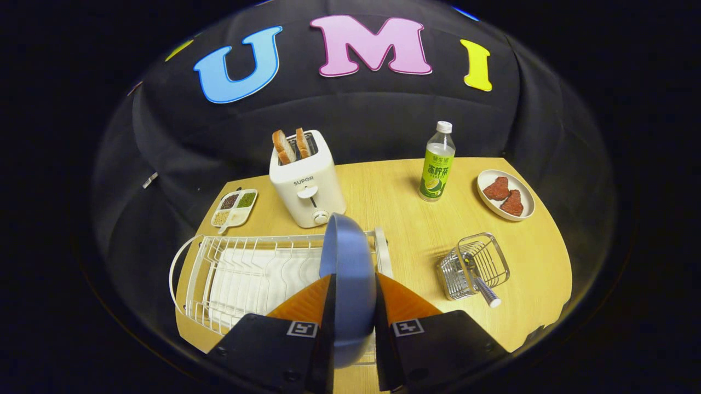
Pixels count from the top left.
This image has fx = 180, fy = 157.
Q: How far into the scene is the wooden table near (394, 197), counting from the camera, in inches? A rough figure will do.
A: 17 in.
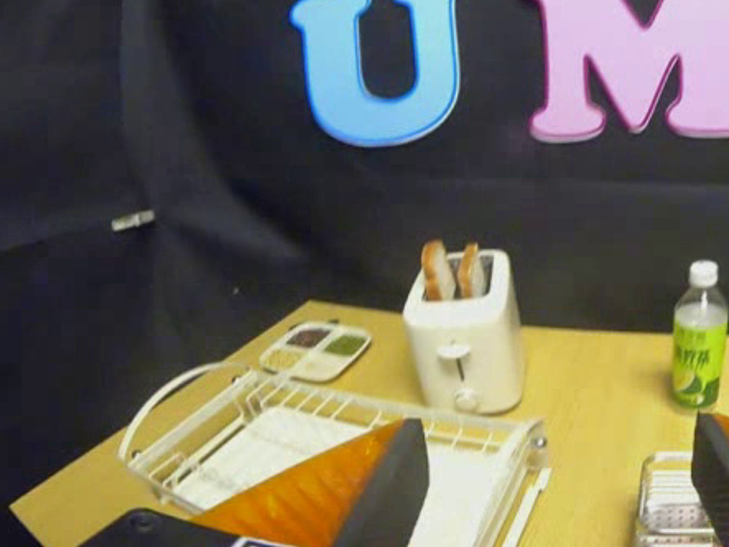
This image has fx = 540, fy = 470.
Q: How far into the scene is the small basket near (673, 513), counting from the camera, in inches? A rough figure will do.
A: 13 in.
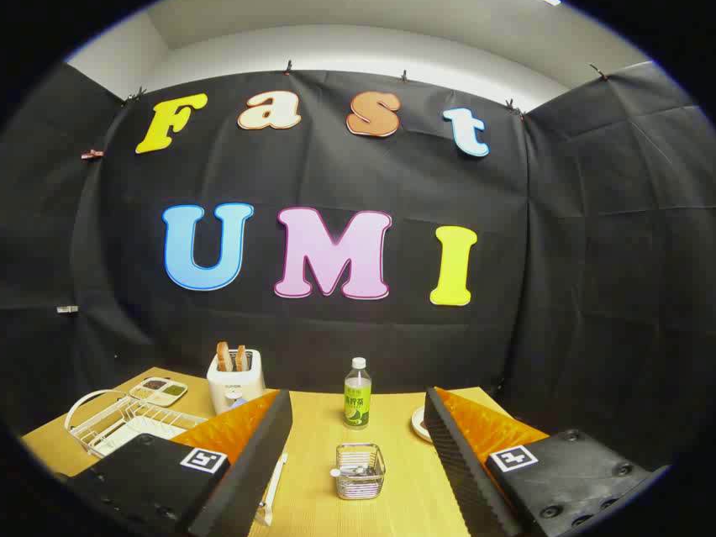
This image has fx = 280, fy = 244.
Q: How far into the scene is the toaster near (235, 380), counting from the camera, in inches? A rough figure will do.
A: 19 in.
